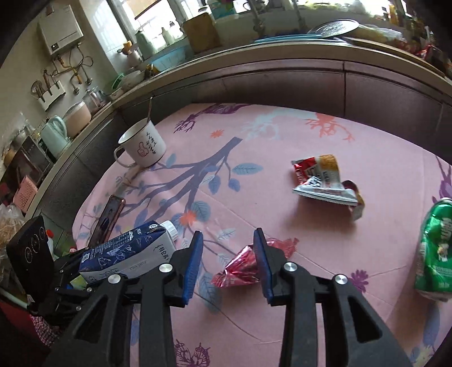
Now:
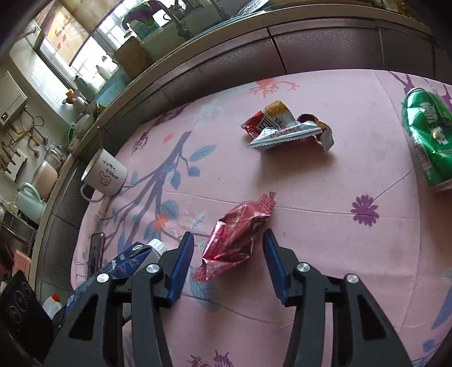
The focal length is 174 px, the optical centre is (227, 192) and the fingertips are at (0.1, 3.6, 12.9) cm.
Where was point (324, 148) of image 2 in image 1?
[352, 217]
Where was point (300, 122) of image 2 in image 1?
[343, 187]
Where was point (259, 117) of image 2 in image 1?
[311, 163]
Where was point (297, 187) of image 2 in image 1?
[317, 242]
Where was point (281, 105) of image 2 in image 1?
[334, 162]
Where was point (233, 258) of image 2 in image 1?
[246, 278]
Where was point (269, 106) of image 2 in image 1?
[323, 156]
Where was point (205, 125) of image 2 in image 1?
[256, 140]
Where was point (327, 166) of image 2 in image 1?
[348, 234]
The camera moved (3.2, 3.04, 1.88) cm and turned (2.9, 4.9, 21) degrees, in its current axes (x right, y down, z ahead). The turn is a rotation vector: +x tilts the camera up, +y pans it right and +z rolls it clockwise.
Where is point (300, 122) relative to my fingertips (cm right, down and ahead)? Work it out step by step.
Match in image 1: (343, 187)
Lens distortion: large, but it mostly cancels out here
Corrected for the turn = (343, 187) rotated by (-2.9, -4.9, -21) degrees = (315, 159)
Disparity in y = 159 - 122 = 37 px
Pixels from centre = 159 - 192 = -33 px
Depth = (focal length * move down - pixels from centre * move ahead) / disparity = (174 * 3.04 - (-33) * 1.88) / 37 = (528.96 - (-62.04)) / 37 = 591 / 37 = 16.0 cm
Right of the camera ≈ 7.7 cm
Down from the camera ≈ -7.3 cm
From the fingertips = (right, down, depth) - fingertips = (7.7, -7.3, 16.0) - (0.1, 3.6, 12.9) = (7.6, -10.9, 3.1) cm
Between the fingers? no
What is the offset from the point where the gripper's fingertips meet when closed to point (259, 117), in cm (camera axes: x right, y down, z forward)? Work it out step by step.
Match in image 1: (311, 163)
Lens distortion: small
Corrected for the turn = (311, 163) rotated by (-2.9, -4.9, -21) degrees = (279, 148)
Disparity in y = 148 - 117 = 31 px
Pixels from centre = 148 - 192 = -44 px
Depth = (focal length * move down - pixels from centre * move ahead) / disparity = (174 * 3.04 - (-44) * 1.88) / 31 = (528.96 - (-82.72)) / 31 = 611.68 / 31 = 19.7 cm
Right of the camera ≈ 3.9 cm
Down from the camera ≈ -9.2 cm
From the fingertips = (right, down, depth) - fingertips = (3.9, -9.2, 19.7) - (0.1, 3.6, 12.9) = (3.8, -12.8, 6.8) cm
Between the fingers? no
